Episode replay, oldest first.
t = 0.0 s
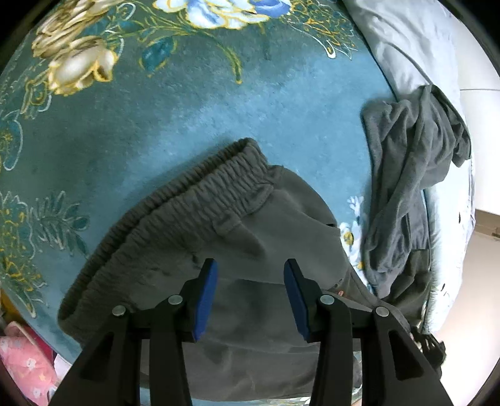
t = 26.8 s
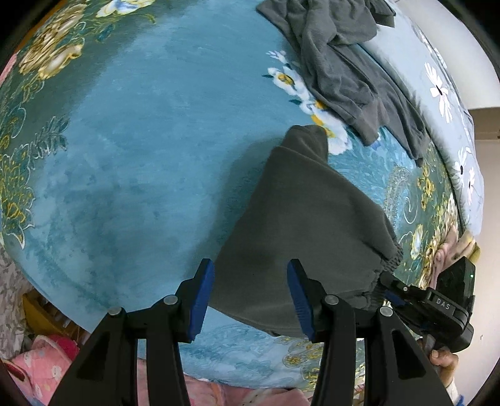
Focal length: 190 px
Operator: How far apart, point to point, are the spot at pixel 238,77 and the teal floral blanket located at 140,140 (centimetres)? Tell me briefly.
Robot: About 15 centimetres, straight-line.
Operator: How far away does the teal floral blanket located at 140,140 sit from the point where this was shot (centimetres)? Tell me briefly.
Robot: Looks like 19 centimetres.
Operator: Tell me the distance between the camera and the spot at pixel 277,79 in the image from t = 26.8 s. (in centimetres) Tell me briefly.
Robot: Estimated at 22 centimetres.
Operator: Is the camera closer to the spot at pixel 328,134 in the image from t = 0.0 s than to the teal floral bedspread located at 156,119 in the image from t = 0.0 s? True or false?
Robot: False
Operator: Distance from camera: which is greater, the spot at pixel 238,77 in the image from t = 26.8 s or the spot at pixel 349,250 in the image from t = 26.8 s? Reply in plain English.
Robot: The spot at pixel 238,77 in the image from t = 26.8 s, I'd say.
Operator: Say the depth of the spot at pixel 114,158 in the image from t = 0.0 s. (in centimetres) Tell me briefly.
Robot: Roughly 14 centimetres from the viewpoint.
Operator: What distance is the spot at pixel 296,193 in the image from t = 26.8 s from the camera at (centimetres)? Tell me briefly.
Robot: Its depth is about 16 centimetres.
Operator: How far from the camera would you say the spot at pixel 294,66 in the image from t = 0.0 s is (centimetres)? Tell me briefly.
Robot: Roughly 18 centimetres.
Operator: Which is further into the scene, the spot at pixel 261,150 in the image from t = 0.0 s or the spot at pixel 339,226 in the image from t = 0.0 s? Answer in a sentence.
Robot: I think the spot at pixel 339,226 in the image from t = 0.0 s.
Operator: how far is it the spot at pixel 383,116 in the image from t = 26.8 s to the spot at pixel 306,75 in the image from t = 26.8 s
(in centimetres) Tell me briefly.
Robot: Around 16 centimetres, point to point.
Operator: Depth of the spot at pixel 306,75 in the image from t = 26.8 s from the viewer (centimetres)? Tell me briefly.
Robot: I'd say 22 centimetres.
